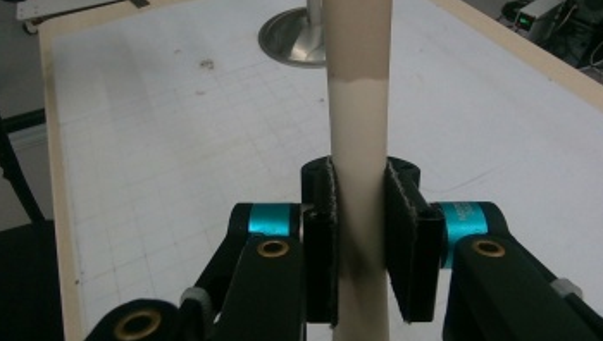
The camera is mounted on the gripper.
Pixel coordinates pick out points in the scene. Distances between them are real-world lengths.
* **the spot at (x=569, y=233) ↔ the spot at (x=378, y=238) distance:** 11 inches
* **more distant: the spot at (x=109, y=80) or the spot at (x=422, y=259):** The spot at (x=109, y=80)
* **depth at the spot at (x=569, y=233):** 11 inches
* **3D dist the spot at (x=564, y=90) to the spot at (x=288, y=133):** 12 inches
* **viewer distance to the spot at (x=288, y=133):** 15 inches
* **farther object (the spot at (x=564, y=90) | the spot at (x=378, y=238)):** The spot at (x=564, y=90)
